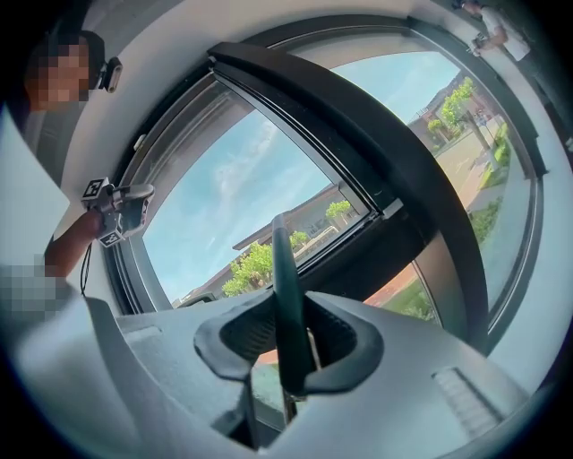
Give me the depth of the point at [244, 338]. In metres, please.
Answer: 0.065m
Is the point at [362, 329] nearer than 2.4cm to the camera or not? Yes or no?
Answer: no
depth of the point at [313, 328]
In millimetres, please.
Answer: 89mm
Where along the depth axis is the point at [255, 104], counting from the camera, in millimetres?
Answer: 330mm
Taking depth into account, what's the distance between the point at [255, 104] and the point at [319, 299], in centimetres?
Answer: 51.5cm
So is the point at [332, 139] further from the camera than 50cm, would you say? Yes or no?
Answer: no
